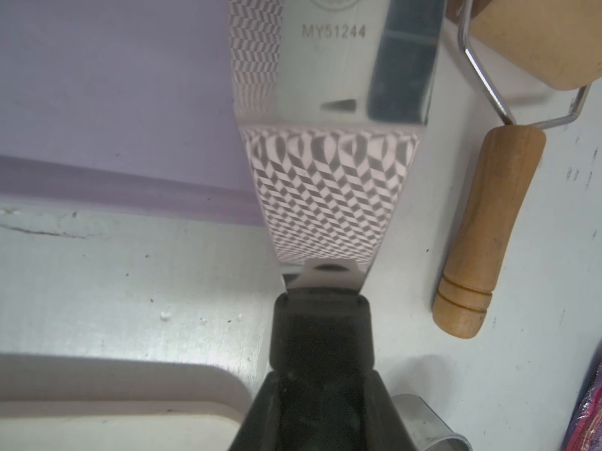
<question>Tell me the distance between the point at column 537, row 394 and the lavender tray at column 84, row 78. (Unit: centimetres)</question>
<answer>39.9 centimetres</answer>
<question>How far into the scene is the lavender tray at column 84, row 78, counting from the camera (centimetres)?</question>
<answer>8.8 centimetres</answer>
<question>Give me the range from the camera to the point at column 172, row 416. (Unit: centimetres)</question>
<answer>12.1 centimetres</answer>
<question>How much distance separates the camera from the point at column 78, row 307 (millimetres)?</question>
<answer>100 millimetres</answer>
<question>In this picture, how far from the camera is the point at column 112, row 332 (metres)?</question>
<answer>0.106 metres</answer>
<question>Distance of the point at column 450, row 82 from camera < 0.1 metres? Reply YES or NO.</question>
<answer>NO</answer>
